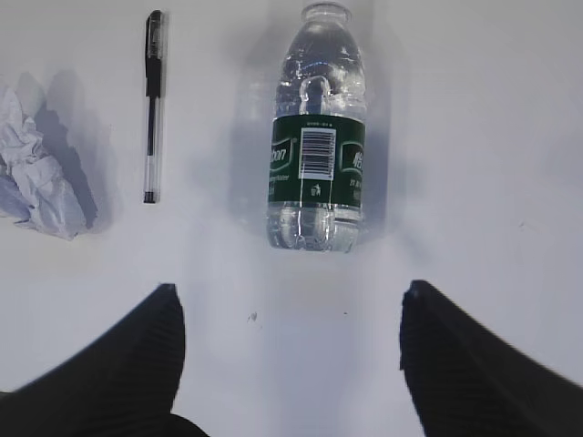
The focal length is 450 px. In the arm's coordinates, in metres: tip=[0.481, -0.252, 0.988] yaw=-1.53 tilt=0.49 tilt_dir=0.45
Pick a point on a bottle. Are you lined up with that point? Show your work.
Bottle: at (314, 214)
Going straight down, the gripper lands at: (335, 247)
Gap right in the image ≈ -0.011 m
Gap up in the image ≈ 0.019 m
Image right, in the arm's axes = (cos(yaw), sin(yaw)) = (cos(-1.53), sin(-1.53)) = (0.041, -0.999)
Image up, in the arm's axes = (-sin(yaw), cos(yaw)) = (0.999, 0.041)
Move = gap right · image right + gap up · image up = -0.011 · (0.041, -0.999) + 0.019 · (0.999, 0.041) = (0.019, 0.012) m
New position = tip + move = (0.481, -0.252) + (0.019, 0.012) = (0.500, -0.240) m
Distance to move = √(0.019² + 0.012²) = 0.022 m
Lined up (within 0.02 m)? 0.022 ≥ 0.02, so no
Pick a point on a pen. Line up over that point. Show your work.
Pen: at (155, 20)
Going straight down, the gripper lands at: (335, 247)
Gap right in the image ≈ -0.143 m
Gap up in the image ≈ 0.170 m
Image right, in the arm's axes = (cos(yaw), sin(yaw)) = (cos(-1.53), sin(-1.53)) = (0.041, -0.999)
Image up, in the arm's axes = (-sin(yaw), cos(yaw)) = (0.999, 0.041)
Move = gap right · image right + gap up · image up = -0.143 · (0.041, -0.999) + 0.170 · (0.999, 0.041) = (0.164, 0.150) m
New position = tip + move = (0.481, -0.252) + (0.164, 0.150) = (0.645, -0.102) m
Distance to move = √(0.164² + 0.150²) = 0.222 m
Already lined up (within 0.02 m)? 0.222 ≥ 0.02, so no
